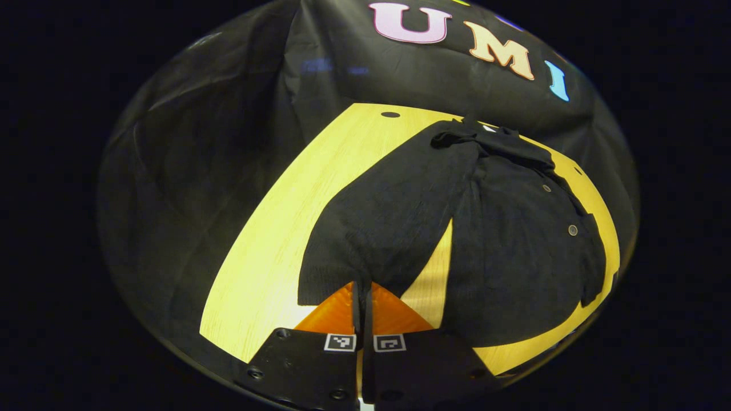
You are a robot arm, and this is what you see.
Tell me the distance from the viewpoint to the spot at pixel column 442, row 169. Give it in inches. Reply in plain English.
=> The camera sees the spot at pixel column 442, row 169 at a depth of 9.6 inches.
How far apart, point to point, are the spot at pixel column 312, row 262 and the spot at pixel column 400, row 104? Give it in inches. Reply in plain English.
=> A straight line from the spot at pixel column 312, row 262 to the spot at pixel column 400, row 104 would be 27.1 inches long.
Is the spot at pixel column 347, row 166 nearer to the point the photo was taken from than the spot at pixel column 399, row 252? (Y/N)
=> N.
Give the 3D distance separating the spot at pixel column 399, row 252 and the spot at pixel column 486, row 141. Give it in inches. Reply in plain English.
=> The vector from the spot at pixel column 399, row 252 to the spot at pixel column 486, row 141 has a length of 11.5 inches.
Find the depth of the spot at pixel column 486, row 141. Give it in inches. Reply in plain English.
=> As far as I can tell, the spot at pixel column 486, row 141 is 10.5 inches from the camera.
What is the direct line distance between the spot at pixel column 442, row 169 and the spot at pixel column 347, row 166? Give it in inches. Reply in plain English.
=> Measured point to point, the spot at pixel column 442, row 169 and the spot at pixel column 347, row 166 are 5.6 inches apart.
What's the distance from my viewpoint to the spot at pixel column 312, row 262? Give it in inches. Reply in plain English.
=> From where the picture was taken, the spot at pixel column 312, row 262 is about 6.0 inches away.
From where the camera stands, is the spot at pixel column 400, row 104 or the spot at pixel column 220, row 241 closer? Reply in plain English.
=> Of the spot at pixel column 400, row 104 and the spot at pixel column 220, row 241, the shallower in depth is the spot at pixel column 220, row 241.
